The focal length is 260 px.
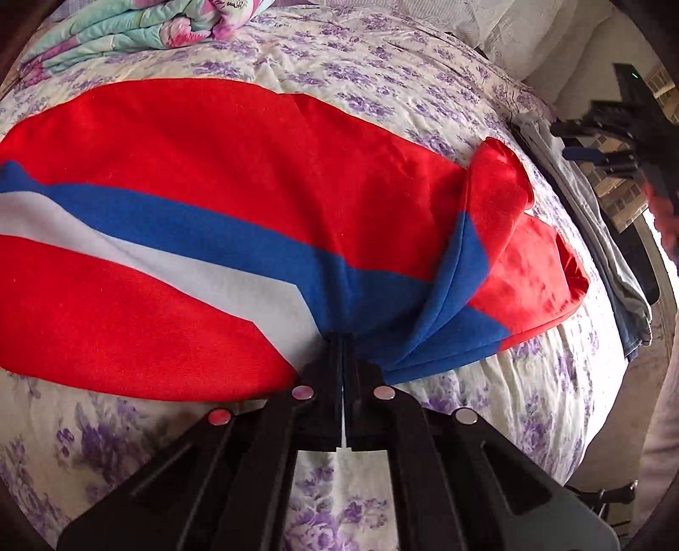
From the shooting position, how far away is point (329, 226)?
125mm

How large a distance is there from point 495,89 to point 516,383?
802 millimetres

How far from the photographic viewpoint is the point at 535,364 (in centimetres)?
14.6

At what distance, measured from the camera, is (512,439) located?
0.369ft

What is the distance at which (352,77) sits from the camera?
26.1 cm

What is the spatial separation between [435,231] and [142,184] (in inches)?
6.25

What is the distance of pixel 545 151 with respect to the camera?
41.7 centimetres

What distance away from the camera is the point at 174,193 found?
0.083 meters

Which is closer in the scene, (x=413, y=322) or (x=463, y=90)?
(x=413, y=322)

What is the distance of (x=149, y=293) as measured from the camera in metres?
0.073

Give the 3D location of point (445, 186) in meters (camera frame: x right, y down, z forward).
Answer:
(0.087, -0.074, 0.188)

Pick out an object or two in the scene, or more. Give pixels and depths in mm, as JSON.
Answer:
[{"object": "pants", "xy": [221, 178], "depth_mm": 95}, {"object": "flowered bedspread", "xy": [382, 59], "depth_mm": 385}]

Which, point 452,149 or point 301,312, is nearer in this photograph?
point 301,312

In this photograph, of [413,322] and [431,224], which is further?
[431,224]

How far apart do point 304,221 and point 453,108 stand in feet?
1.374

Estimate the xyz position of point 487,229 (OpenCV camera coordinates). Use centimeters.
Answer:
(10.6, -3.5, 16.2)

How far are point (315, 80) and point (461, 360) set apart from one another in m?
0.291

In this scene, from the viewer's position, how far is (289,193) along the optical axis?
11.2 cm
